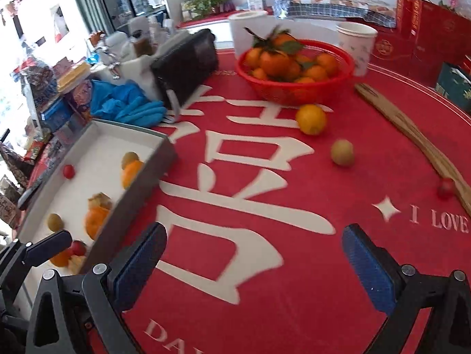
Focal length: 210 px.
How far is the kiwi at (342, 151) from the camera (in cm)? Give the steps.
True span ~ 2.6 cm
Edges: (342, 139), (342, 167)
Apparent span = 167 - 139 = 28 px
Depth = focal length * true span / apparent span = 210 * 2.6 / 28 = 19.5 cm
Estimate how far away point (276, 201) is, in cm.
18.8
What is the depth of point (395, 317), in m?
0.040
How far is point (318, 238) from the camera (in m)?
0.159
